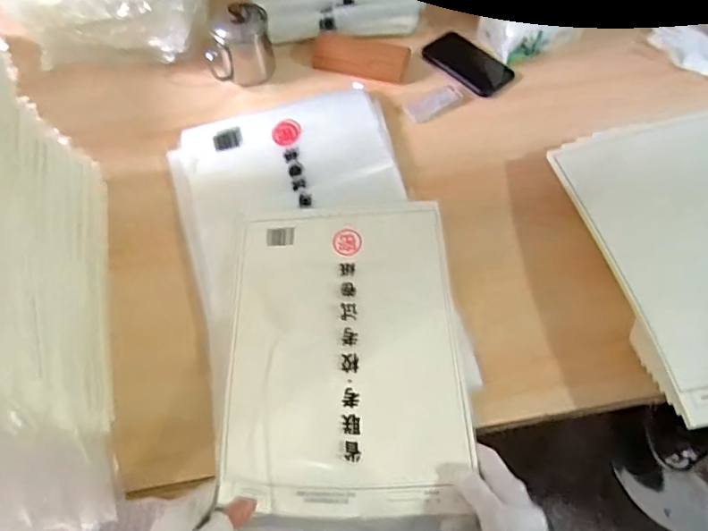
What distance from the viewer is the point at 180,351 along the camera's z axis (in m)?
0.618

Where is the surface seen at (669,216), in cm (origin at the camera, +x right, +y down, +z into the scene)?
(37.9, -5.9, 62.0)

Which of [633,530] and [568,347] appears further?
[633,530]

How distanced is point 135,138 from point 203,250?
0.800 feet

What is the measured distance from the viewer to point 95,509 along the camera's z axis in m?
0.482

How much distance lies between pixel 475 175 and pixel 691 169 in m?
0.266

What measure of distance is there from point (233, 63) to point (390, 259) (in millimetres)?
438

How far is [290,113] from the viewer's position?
2.579 feet

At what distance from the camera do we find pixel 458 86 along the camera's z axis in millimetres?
813

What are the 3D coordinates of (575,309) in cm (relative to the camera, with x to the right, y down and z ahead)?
(27.9, 5.6, 65.0)

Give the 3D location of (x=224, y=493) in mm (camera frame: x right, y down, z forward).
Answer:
(-117, 206, 465)

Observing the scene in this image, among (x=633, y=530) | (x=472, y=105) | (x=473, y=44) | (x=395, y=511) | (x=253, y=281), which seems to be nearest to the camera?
(x=395, y=511)

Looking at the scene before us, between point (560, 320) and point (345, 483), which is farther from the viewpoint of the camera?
point (560, 320)

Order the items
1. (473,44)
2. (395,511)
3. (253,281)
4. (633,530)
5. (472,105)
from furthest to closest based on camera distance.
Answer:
(633,530)
(473,44)
(472,105)
(253,281)
(395,511)

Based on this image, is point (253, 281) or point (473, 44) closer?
point (253, 281)

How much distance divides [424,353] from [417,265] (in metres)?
0.112

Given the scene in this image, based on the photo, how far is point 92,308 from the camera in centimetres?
60.8

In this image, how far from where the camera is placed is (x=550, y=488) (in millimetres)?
1292

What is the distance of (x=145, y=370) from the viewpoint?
0.604 metres

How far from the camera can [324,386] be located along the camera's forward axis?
570 millimetres

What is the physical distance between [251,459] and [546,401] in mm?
324

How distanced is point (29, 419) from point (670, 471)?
4.471 feet

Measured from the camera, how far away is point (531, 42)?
2.624 feet
